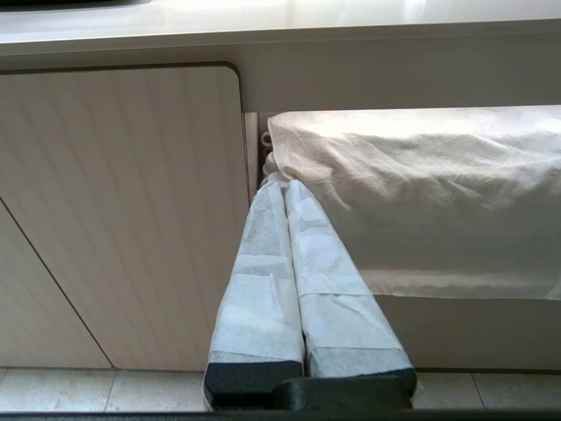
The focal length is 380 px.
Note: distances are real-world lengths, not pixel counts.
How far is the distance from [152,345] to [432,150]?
31.10 inches

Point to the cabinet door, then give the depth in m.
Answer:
[79,204], 0.603 m

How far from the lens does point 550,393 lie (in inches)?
40.95

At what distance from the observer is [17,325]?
88.2 cm

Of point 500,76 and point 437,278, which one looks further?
point 437,278

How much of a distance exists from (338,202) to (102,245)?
45.2 centimetres

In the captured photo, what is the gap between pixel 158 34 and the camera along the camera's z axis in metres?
0.435

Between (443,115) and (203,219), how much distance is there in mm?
551

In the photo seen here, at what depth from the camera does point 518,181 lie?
0.753 meters

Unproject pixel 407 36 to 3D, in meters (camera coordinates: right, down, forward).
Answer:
(0.143, -0.197, 0.446)

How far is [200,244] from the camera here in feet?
2.205

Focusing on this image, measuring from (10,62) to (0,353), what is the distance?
912 millimetres

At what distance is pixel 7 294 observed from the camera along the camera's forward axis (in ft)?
2.590

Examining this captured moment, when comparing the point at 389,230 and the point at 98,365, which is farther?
the point at 98,365

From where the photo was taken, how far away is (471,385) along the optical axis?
1047 millimetres

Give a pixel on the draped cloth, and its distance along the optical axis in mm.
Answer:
(450,193), 761 mm

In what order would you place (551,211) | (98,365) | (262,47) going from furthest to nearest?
(98,365) > (551,211) > (262,47)

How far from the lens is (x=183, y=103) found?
488 mm

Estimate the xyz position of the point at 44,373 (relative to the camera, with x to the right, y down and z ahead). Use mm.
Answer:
(-683, 472, 1047)
